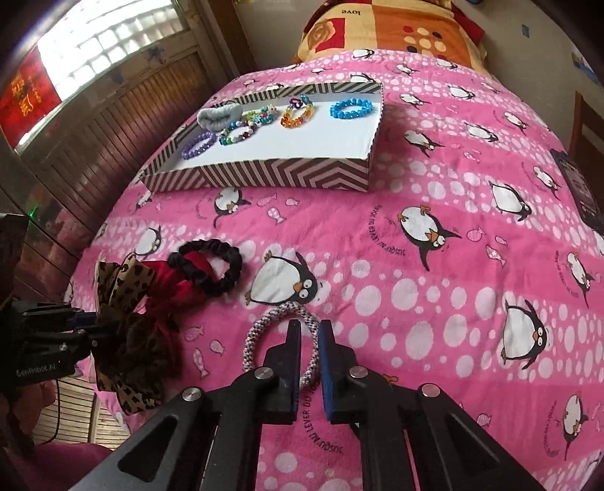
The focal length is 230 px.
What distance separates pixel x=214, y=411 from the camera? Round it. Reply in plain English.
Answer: Along the camera's viewing axis, pixel x=214, y=411 is 6 cm out.
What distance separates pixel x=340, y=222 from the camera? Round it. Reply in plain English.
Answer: Along the camera's viewing axis, pixel x=340, y=222 is 19 cm out.
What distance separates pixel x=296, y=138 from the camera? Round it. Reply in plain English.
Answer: Along the camera's viewing axis, pixel x=296, y=138 is 27 cm out.
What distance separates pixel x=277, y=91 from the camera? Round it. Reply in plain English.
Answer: Along the camera's viewing axis, pixel x=277, y=91 is 31 cm out.
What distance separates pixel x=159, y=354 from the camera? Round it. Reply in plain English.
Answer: Along the camera's viewing axis, pixel x=159, y=354 is 13 cm out.
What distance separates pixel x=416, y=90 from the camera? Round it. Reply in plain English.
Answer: Along the camera's viewing axis, pixel x=416, y=90 is 29 cm out.
